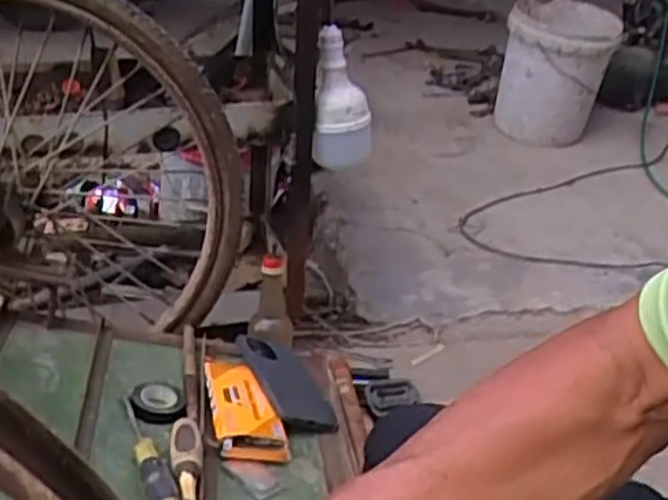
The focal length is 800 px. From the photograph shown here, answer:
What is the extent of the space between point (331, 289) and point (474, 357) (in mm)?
398

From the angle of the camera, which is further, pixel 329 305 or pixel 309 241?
pixel 309 241

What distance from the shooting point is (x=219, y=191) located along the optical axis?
1.04 metres

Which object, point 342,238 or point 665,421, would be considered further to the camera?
point 342,238

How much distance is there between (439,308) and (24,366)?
109.8cm

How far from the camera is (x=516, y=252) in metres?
2.08

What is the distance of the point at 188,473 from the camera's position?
0.76m

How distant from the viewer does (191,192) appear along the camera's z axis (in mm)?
1774

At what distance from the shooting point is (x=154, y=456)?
788mm

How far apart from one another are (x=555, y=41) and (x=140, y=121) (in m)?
1.85

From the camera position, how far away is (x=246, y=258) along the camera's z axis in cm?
183.6

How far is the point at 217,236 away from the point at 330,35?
1.796 feet

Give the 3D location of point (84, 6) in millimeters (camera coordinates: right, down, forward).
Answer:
(-290, -283, 915)

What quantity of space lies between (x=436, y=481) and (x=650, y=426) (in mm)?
121

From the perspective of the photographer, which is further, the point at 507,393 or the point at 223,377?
the point at 223,377

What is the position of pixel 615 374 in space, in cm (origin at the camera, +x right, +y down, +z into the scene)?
(14.7, 6.5, 42.6)

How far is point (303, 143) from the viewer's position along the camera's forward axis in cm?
150.2

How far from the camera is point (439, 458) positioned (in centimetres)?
43.4

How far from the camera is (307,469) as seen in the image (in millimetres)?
873

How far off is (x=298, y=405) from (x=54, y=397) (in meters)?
0.27

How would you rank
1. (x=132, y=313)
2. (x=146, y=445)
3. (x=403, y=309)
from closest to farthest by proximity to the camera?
(x=146, y=445), (x=132, y=313), (x=403, y=309)

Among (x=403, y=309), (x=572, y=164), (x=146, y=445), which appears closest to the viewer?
(x=146, y=445)

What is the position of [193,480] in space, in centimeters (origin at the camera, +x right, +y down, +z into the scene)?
(-13.2, 21.5, 75.9)
